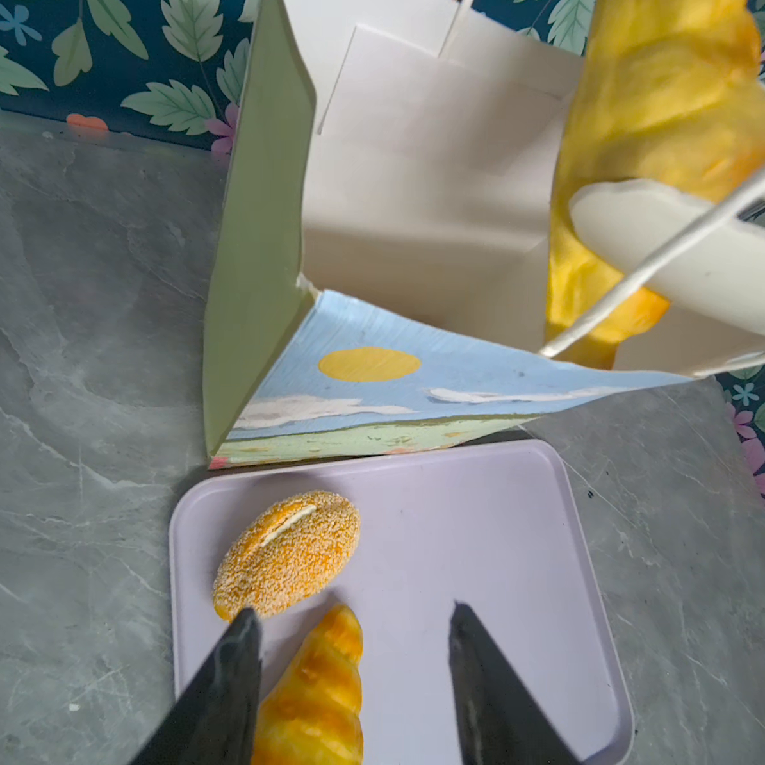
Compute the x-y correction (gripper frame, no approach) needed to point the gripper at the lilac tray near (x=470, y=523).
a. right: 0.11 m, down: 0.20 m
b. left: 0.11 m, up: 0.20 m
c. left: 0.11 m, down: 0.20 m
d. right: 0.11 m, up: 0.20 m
a. right: 0.11 m, down: 0.20 m

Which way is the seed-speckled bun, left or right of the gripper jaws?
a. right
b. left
b. left

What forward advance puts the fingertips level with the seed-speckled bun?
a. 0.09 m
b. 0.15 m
b. 0.15 m

